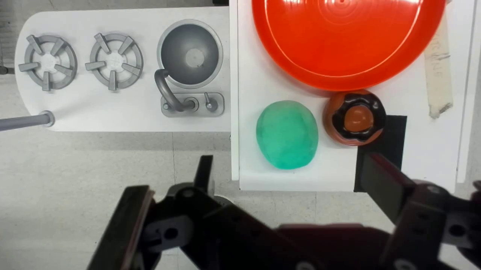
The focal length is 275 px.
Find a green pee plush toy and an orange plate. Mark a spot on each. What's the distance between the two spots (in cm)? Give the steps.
Green pee plush toy: pixel (287, 134), depth ~ 25.6 cm
Orange plate: pixel (343, 45), depth ~ 28.6 cm
Offset in the image plane ~ 11.2 cm
Depth offset = 28.6 - 25.6 = 3.0 cm
Total distance = sqrt(offset in the image plane**2 + depth offset**2) = sqrt(11.2**2 + 3.0**2) = 11.6 cm
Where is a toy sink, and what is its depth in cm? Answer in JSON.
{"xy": [191, 52], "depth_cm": 70.0}
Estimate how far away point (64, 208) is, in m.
1.23
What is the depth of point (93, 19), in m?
0.67
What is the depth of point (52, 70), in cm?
68.2
